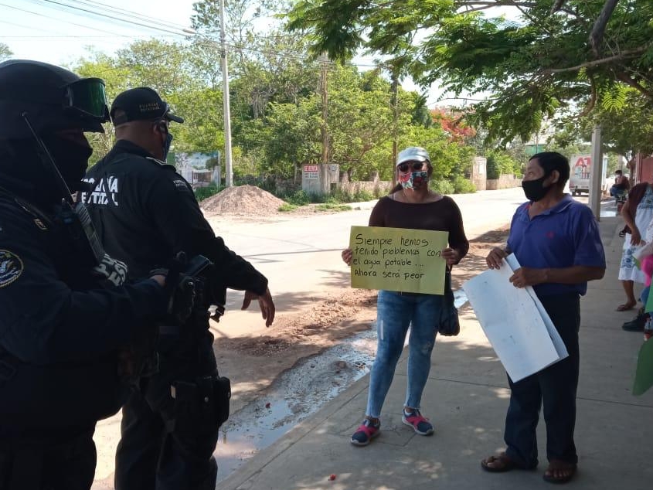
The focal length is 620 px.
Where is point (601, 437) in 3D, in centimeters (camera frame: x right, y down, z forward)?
(164, 116, 378)

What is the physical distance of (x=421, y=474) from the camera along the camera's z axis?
3341mm

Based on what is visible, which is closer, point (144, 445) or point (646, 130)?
point (144, 445)

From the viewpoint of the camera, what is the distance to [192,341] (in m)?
2.48

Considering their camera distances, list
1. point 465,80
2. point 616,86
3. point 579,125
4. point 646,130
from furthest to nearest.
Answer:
point 646,130
point 579,125
point 616,86
point 465,80

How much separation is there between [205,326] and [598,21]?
3605 millimetres

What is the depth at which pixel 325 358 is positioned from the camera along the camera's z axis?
5.86 m

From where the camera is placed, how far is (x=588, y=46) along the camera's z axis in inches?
199

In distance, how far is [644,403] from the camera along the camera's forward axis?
4.36m

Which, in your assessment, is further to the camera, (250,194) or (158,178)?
(250,194)

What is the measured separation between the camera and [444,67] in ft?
19.8

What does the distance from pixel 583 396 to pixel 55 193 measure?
3978mm

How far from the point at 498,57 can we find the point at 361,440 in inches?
147

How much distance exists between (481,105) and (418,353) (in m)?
2.84

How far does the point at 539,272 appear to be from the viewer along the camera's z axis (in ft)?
10.3

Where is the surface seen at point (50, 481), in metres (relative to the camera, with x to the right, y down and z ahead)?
(-0.77, 0.65, 1.68)

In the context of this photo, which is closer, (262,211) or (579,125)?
(579,125)

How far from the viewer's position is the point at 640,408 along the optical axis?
13.9 feet

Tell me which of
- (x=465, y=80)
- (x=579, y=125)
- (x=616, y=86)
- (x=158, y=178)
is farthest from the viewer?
(x=579, y=125)

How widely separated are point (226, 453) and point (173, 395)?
63.3 inches

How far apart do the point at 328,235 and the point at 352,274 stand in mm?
12854

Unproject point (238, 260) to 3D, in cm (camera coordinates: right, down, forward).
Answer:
(-38, 6, 265)

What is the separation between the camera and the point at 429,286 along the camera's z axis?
12.1ft
